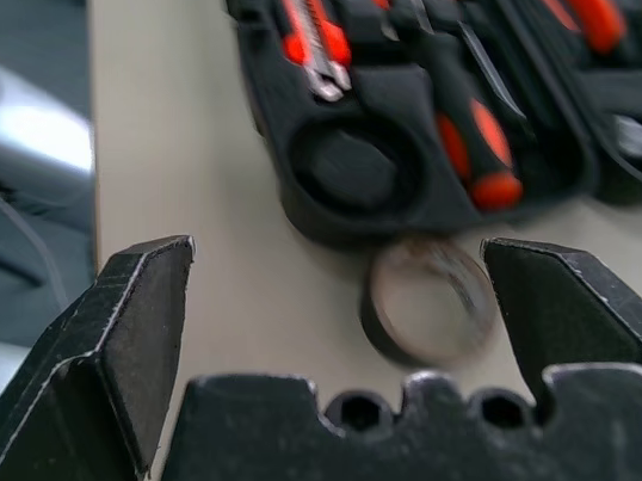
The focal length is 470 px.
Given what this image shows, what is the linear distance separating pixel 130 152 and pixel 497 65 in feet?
0.620

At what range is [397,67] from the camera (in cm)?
22.4

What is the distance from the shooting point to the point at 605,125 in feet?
0.749

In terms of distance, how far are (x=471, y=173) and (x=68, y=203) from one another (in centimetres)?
38.6

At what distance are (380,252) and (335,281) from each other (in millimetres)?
22

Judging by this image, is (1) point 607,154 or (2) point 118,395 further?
(1) point 607,154

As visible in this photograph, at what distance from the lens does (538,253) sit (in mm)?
84

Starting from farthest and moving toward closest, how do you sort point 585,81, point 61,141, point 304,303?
point 61,141 → point 585,81 → point 304,303

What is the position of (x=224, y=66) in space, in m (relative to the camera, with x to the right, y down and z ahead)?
(-0.048, -0.088, 0.236)

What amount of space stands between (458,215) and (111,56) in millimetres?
177

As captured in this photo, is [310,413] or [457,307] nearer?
[310,413]

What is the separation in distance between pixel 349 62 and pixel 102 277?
7.36 inches

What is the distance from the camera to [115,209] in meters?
0.188

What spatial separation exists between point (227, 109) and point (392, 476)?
20.6 centimetres

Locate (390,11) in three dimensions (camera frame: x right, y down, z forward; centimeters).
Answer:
(3.6, -11.8, 24.3)

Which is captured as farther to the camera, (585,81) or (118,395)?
(585,81)

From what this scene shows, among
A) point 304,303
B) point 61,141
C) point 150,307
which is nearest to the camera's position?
point 150,307

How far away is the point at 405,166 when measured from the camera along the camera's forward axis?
205 millimetres

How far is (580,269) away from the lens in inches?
2.95

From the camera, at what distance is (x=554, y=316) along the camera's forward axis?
79 mm

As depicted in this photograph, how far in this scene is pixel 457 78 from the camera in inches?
8.83

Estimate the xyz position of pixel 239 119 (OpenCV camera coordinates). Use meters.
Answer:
(-0.039, -0.057, 0.222)

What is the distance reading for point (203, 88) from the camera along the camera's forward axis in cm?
22.6
